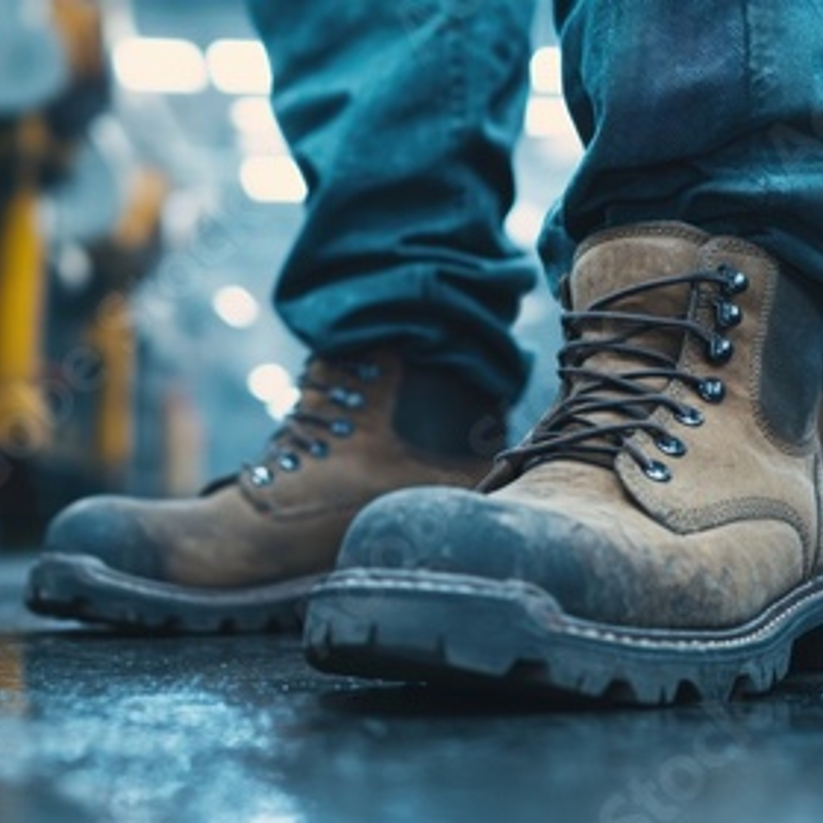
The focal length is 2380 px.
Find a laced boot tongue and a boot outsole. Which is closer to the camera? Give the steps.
Laced boot tongue: pixel (621, 351), depth: about 116.0 cm
Boot outsole: pixel (574, 645), depth: about 103.2 cm
Depths: 103.2 < 116.0
Closer to the camera: boot outsole
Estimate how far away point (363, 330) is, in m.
1.42
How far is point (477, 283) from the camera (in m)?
1.43
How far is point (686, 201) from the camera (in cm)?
117.3
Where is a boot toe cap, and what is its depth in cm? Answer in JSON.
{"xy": [471, 542], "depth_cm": 103.7}
